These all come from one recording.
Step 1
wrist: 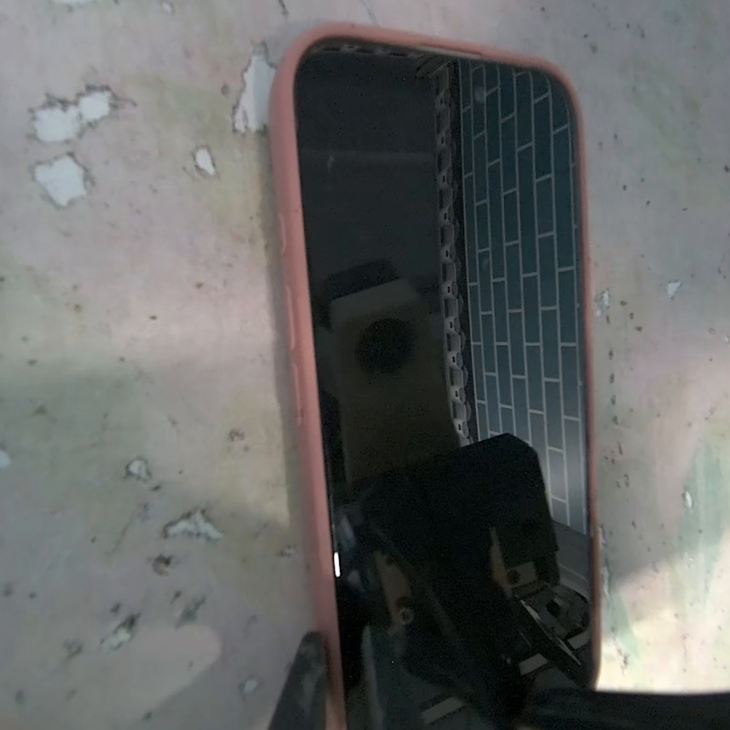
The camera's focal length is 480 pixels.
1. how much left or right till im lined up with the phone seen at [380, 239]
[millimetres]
right: 10
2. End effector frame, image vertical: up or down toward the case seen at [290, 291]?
up
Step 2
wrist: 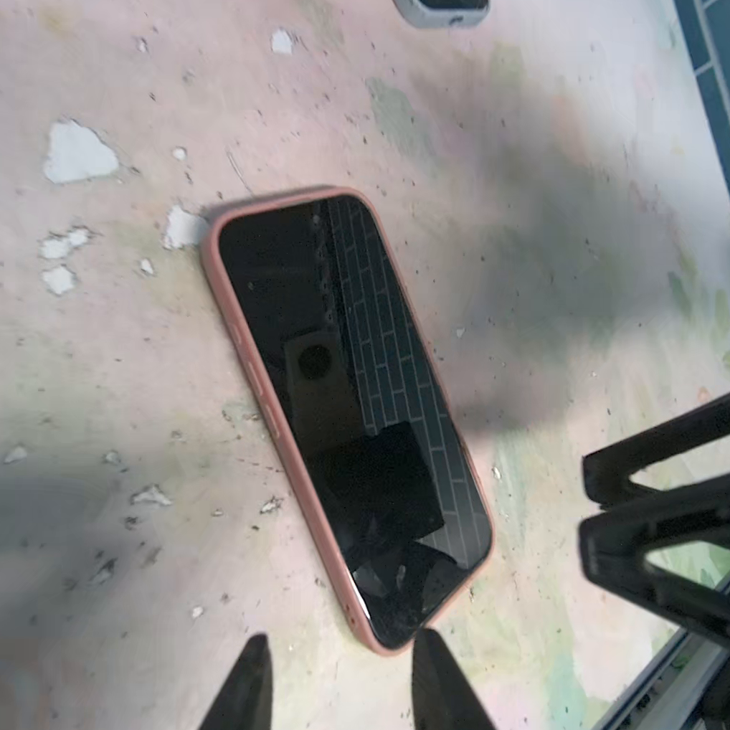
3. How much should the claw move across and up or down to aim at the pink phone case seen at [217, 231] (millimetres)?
left: 37; up: 56
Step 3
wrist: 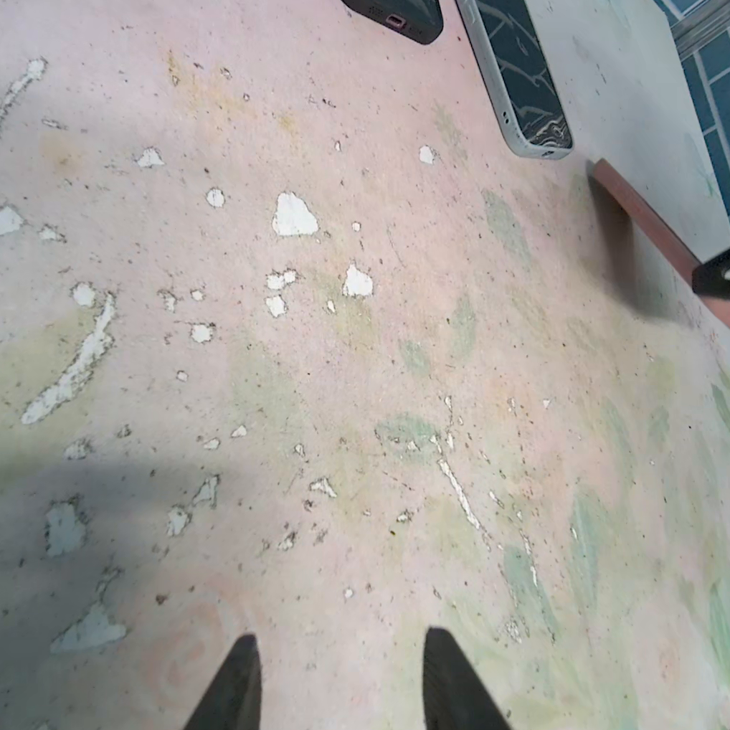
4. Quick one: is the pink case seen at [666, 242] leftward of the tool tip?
no
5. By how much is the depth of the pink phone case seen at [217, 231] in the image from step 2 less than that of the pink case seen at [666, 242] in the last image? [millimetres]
159
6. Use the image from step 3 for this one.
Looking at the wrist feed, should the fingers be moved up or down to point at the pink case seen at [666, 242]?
up
